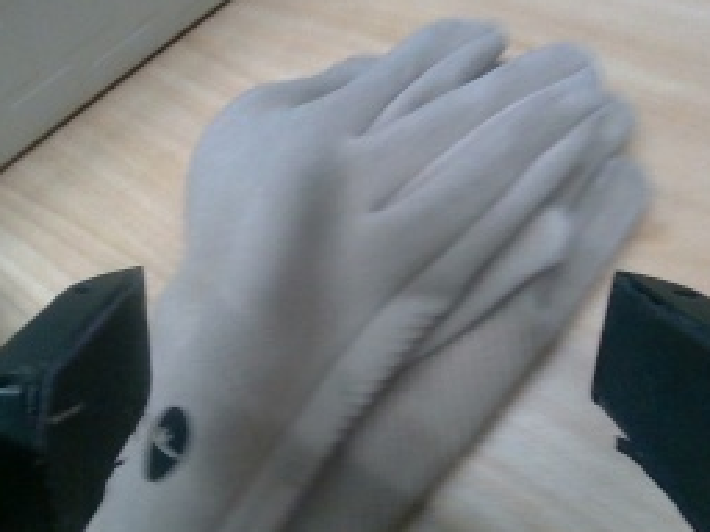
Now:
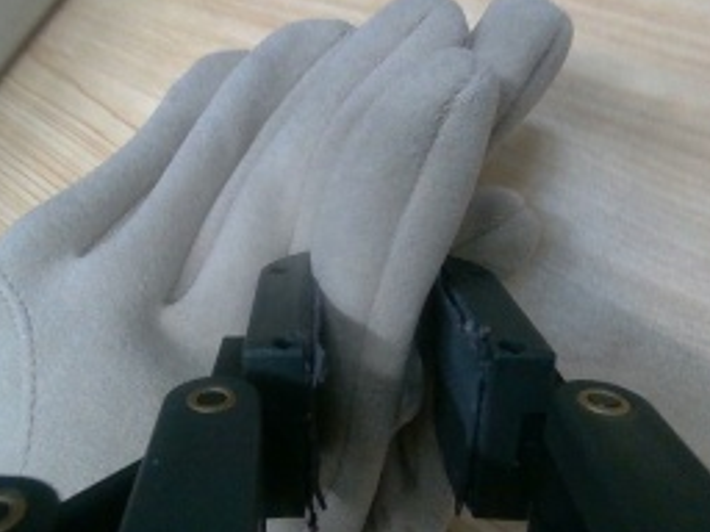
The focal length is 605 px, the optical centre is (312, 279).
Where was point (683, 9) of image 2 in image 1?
[688, 49]
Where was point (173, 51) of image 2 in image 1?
[307, 48]
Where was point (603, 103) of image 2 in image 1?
[635, 96]
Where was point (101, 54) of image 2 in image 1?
[245, 46]
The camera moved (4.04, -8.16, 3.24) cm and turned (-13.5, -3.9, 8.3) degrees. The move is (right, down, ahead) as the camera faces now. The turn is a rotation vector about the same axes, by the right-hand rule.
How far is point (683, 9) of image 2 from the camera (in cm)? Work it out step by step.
Same point in image 1: (688, 49)
Lens distortion: small
Without the rotation = (688, 49) rotated by (13.5, 3.9, -8.3) degrees = (753, -221)
Parallax in y = -221 - 9 = -230 px
Pixels from centre = -221 - 279 = -500 px
Depth = (focal length * move down - pixels from centre * move ahead) / parallax = (605 * (-8.16) - (-500) * 3.24) / (-230) = (-4936.8 - (-1620)) / (-230) = -3316.8 / (-230) = 14.4 cm
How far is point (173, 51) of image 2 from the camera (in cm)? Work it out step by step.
Same point in image 1: (307, 48)
Lens distortion: small
Without the rotation = (307, 48) rotated by (13.5, 3.9, -8.3) degrees = (301, -134)
Parallax in y = -134 - 51 = -185 px
Pixels from centre = -134 - 279 = -413 px
Depth = (focal length * move down - pixels from centre * move ahead) / parallax = (605 * (-8.16) - (-413) * 3.24) / (-185) = (-4936.8 - (-1338.12)) / (-185) = -3598.68 / (-185) = 19.5 cm
